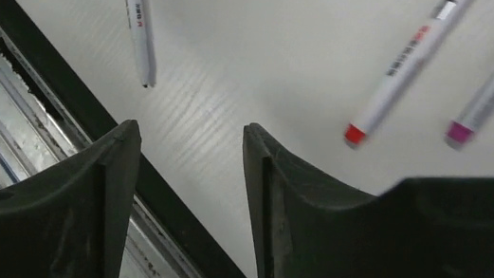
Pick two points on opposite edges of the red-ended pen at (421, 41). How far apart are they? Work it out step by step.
Physical span ≈ 1.3 cm
Edges: (413, 35), (434, 51)
Span in the image = √((434 − 413)² + (51 − 35)²) = 26 px
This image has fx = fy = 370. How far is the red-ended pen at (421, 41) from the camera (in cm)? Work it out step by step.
Distance = focal length × physical span / span in the image = 370 × 1.3 / 26 = 18.5 cm
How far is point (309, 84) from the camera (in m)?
0.208
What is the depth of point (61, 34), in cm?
27.0
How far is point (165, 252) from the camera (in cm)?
24.4
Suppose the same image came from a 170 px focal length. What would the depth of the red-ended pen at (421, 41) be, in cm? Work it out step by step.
Distance = focal length × physical span / span in the image = 170 × 1.3 / 26 = 8.5 cm
